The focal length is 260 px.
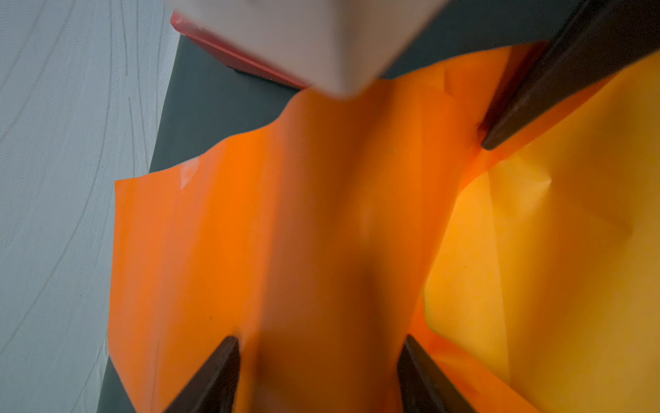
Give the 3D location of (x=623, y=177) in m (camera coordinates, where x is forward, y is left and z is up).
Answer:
(0.097, -0.104, 0.009)

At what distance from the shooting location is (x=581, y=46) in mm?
74

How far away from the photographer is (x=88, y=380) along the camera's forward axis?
0.358 metres

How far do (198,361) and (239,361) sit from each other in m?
0.084

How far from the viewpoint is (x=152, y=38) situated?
1.254ft

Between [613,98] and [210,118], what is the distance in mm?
299

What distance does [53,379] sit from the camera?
32.7 cm

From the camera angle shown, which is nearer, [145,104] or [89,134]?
[89,134]

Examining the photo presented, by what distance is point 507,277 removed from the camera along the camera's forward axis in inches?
4.79

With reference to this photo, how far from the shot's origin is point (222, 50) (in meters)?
0.207

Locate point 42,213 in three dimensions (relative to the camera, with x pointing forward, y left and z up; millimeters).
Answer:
(308, 362, -8)

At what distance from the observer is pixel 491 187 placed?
0.106 meters

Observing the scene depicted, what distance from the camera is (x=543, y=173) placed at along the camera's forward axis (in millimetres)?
97

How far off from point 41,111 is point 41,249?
0.529 ft

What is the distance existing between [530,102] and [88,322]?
0.524 metres

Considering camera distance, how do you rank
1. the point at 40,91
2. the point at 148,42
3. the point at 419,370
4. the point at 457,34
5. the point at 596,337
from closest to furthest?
the point at 419,370 → the point at 596,337 → the point at 457,34 → the point at 40,91 → the point at 148,42

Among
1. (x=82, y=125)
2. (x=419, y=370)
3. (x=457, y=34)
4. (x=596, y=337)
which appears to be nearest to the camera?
(x=419, y=370)

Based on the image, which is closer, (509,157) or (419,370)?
(419,370)

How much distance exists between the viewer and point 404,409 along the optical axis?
92 mm

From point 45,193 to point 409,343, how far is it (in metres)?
0.447

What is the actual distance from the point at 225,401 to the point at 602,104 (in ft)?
0.503

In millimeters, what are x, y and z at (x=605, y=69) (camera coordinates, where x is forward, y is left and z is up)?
(72, -73, 34)

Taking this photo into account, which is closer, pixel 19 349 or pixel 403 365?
pixel 403 365
